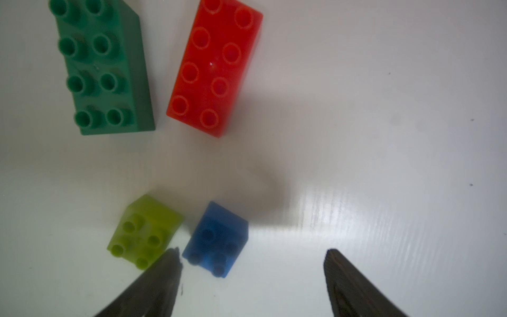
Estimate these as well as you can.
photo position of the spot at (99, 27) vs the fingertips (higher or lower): higher
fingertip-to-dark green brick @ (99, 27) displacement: 79 millimetres to the left, 103 millimetres up and 47 millimetres forward
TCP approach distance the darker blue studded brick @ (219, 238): 13 millimetres
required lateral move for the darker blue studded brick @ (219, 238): left
